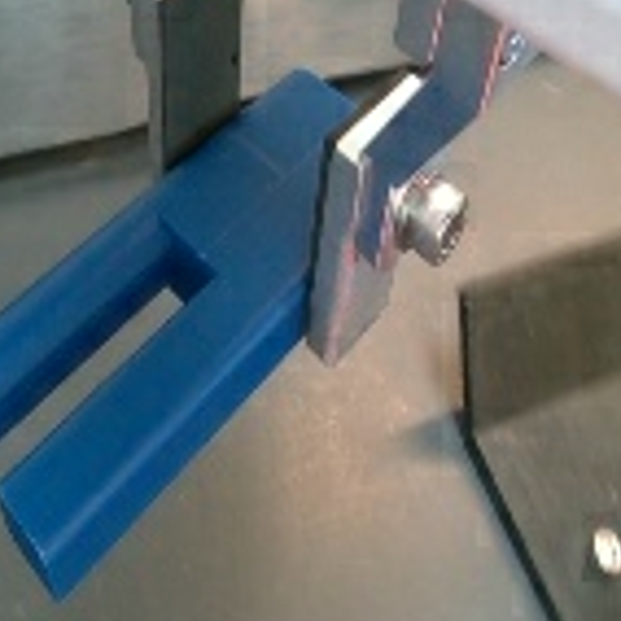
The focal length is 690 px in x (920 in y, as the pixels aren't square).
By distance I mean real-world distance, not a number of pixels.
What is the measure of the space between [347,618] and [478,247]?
0.476 ft

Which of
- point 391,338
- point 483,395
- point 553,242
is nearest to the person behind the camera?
point 483,395

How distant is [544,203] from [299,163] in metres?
0.204

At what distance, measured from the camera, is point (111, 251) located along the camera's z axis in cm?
14.0

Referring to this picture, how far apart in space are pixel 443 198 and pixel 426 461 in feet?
0.460

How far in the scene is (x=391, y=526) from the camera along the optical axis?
0.236 meters

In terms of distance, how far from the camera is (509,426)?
0.845 feet

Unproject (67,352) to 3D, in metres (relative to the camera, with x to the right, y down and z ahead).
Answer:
(-0.048, 0.006, 0.131)

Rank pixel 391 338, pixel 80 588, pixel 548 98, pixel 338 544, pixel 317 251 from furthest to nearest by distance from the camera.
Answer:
pixel 548 98
pixel 391 338
pixel 338 544
pixel 80 588
pixel 317 251

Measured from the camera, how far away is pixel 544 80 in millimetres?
379

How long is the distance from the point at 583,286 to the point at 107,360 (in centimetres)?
17.6

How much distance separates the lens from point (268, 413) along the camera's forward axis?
24.9cm

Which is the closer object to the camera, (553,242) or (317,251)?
(317,251)

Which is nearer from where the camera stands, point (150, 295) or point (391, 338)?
point (150, 295)

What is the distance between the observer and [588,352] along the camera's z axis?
0.270 metres

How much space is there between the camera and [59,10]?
27.9 centimetres

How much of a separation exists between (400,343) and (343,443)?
44 mm

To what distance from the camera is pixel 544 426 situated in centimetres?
26.0

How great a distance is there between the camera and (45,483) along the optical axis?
11.1cm

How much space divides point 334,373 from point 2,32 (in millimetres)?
169

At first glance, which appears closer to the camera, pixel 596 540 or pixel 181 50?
pixel 181 50

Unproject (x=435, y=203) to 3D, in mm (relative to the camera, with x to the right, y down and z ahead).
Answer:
(21, -14, 124)

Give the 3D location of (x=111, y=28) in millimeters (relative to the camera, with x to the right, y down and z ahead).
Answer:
(-84, -90, 288)
